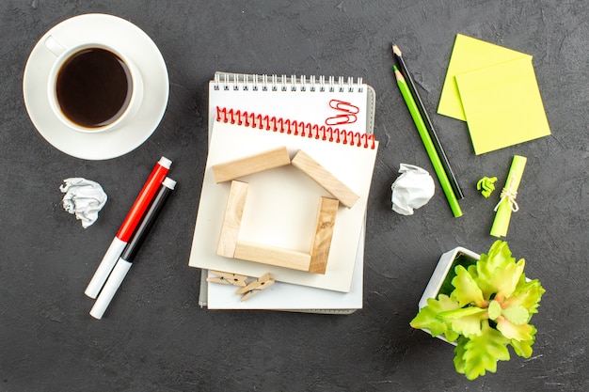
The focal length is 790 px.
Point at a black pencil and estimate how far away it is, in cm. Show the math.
Position in the image: (426, 120)
Edge pixels: (392, 45), (460, 197)
Apparent size = sqrt((460 - 392)^2 + (197 - 45)^2) = 167 px
Actual size ≈ 15.9 cm
Distance from the camera = focal length * actual size / apparent size = 790 * 15.9 / 167 = 75.2 cm
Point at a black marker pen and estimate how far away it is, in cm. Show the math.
Position in the image: (132, 250)
Edge pixels: (94, 316), (171, 179)
Apparent size = sqrt((171 - 94)^2 + (316 - 179)^2) = 157 px
Actual size ≈ 15.0 cm
Distance from the camera = focal length * actual size / apparent size = 790 * 15.0 / 157 = 75.5 cm
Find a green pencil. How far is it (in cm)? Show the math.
Position in the image: (428, 145)
Edge pixels: (394, 66), (458, 216)
Apparent size = sqrt((458 - 394)^2 + (216 - 66)^2) = 163 px
Actual size ≈ 15.8 cm
Distance from the camera = focal length * actual size / apparent size = 790 * 15.8 / 163 = 76.6 cm
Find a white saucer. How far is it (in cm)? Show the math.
Position in the image: (134, 52)
Edge pixels: (60, 149), (134, 25)
Apparent size = sqrt((134 - 60)^2 + (149 - 25)^2) = 144 px
Actual size ≈ 12.7 cm
Distance from the camera = focal length * actual size / apparent size = 790 * 12.7 / 144 = 69.7 cm
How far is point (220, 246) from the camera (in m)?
0.72
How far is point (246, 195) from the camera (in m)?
0.72
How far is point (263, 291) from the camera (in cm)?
74.6
